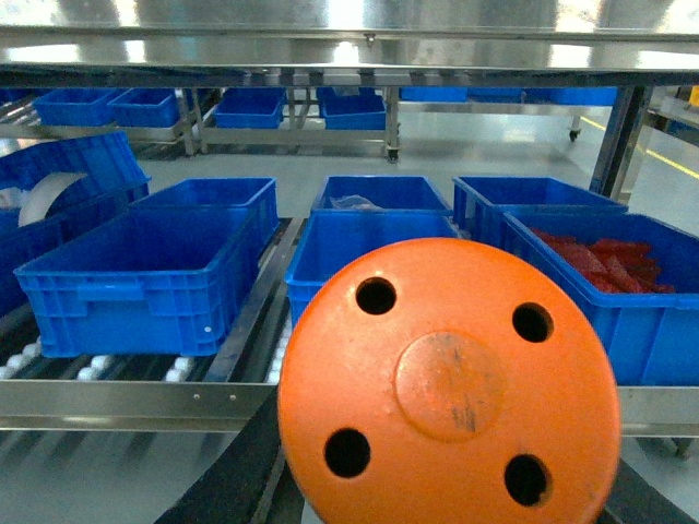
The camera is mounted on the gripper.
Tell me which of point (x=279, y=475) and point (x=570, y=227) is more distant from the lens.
Point (x=570, y=227) lies farther out.
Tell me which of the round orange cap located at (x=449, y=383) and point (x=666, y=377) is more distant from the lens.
Point (x=666, y=377) lies farther out.
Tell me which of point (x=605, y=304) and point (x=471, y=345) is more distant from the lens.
Point (x=605, y=304) lies farther out.
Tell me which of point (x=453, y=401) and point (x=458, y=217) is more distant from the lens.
Point (x=458, y=217) lies farther out.
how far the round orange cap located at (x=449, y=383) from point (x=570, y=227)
Roughly 1130 millimeters.
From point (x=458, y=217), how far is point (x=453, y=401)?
My estimate is 1394 millimeters.
